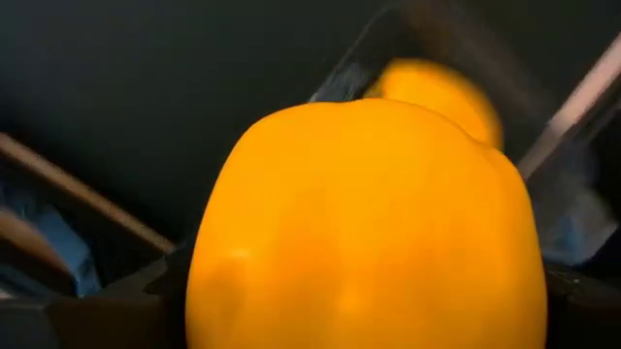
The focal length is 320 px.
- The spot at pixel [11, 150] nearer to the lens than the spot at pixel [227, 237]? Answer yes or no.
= no
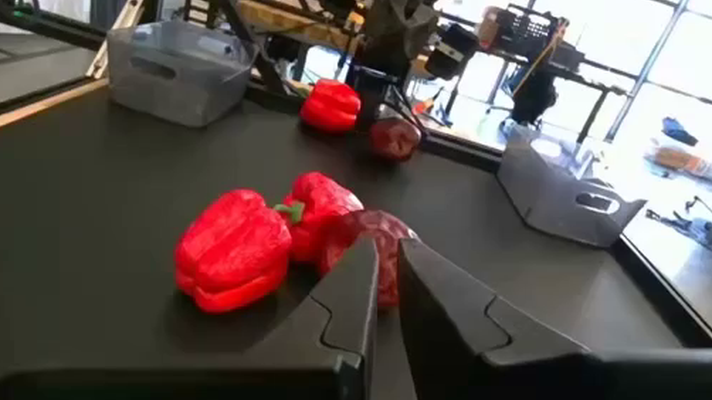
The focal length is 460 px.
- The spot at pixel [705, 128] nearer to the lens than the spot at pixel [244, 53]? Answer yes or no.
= no
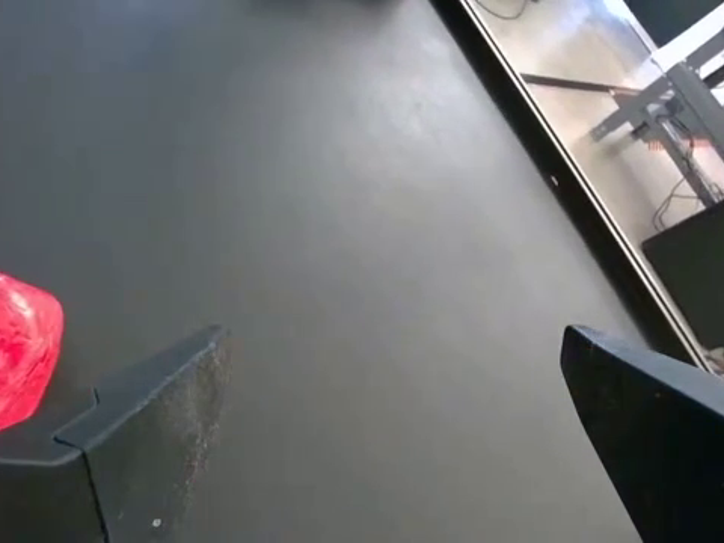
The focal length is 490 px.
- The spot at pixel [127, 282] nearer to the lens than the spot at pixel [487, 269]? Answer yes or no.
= yes
